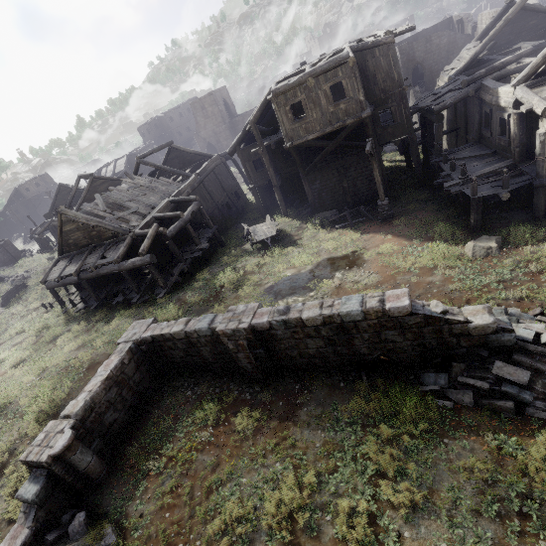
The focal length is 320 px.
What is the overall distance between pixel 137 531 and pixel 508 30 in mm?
35246

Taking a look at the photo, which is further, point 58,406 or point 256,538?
point 58,406

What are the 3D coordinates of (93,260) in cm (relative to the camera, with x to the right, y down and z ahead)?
(-1230, -83, 2130)

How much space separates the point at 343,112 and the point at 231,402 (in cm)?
1657

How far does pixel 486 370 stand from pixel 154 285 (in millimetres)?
18093

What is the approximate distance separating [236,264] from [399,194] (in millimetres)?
11999

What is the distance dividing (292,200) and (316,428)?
2313cm

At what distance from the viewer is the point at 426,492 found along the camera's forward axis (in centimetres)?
673

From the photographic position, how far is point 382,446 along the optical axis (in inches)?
314

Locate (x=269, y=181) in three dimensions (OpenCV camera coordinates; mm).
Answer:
(-341, -7342, 25930)

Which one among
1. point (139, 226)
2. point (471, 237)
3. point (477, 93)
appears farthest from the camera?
point (139, 226)

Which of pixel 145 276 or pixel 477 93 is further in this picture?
pixel 145 276

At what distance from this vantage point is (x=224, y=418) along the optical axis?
33.6 feet

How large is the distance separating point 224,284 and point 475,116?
17.7 m

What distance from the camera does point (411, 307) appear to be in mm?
8592

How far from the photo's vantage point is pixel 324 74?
17837 millimetres

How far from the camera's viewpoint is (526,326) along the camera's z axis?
353 inches

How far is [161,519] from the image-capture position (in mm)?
7918

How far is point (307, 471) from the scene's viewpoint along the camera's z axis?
7.95 metres

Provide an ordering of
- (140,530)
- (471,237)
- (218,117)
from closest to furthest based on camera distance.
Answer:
(140,530) < (471,237) < (218,117)

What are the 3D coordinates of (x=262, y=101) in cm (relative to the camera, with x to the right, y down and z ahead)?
(-72, -1097, 2093)

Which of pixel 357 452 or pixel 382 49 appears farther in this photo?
pixel 382 49

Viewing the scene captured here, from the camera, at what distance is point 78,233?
22493 mm
